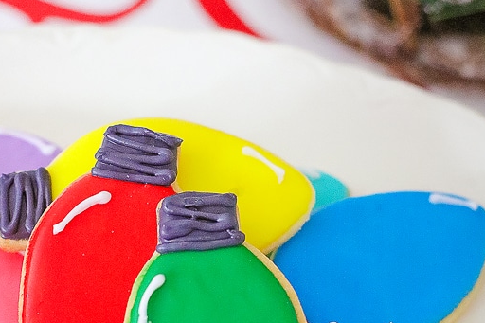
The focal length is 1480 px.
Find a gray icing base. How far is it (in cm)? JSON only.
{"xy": [137, 155], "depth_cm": 42.6}
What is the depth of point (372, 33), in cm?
55.5
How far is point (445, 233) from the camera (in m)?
0.445
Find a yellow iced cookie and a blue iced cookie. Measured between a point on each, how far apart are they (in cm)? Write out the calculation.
Yellow iced cookie: pixel (214, 172), depth ≈ 44.4 cm
Blue iced cookie: pixel (384, 270), depth ≈ 43.5 cm
Gap across the image ≈ 5.8 cm
Depth gap = 44.4 - 43.5 = 0.9 cm
Distance = √(gap across the image² + depth gap²) = √(5.8² + 0.9²) = 5.9 cm
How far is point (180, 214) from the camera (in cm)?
40.7
